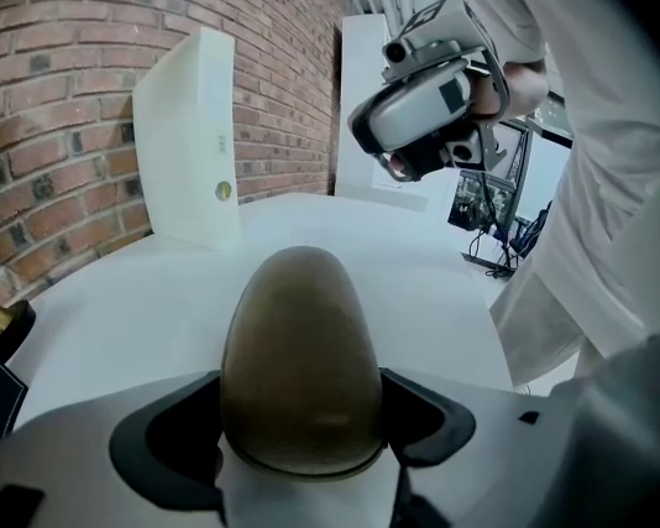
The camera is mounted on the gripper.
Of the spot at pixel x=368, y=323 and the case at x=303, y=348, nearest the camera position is the case at x=303, y=348.
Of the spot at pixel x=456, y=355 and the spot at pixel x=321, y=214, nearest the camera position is the spot at pixel x=456, y=355.
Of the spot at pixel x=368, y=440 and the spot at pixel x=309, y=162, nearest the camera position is the spot at pixel x=368, y=440.
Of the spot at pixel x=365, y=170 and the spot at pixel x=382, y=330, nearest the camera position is the spot at pixel x=382, y=330.
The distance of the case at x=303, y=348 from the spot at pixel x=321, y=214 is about 43.8 cm.
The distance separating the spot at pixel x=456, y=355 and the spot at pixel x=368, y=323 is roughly 8.5 cm.
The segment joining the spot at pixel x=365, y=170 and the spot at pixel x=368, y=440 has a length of 130.7 cm.
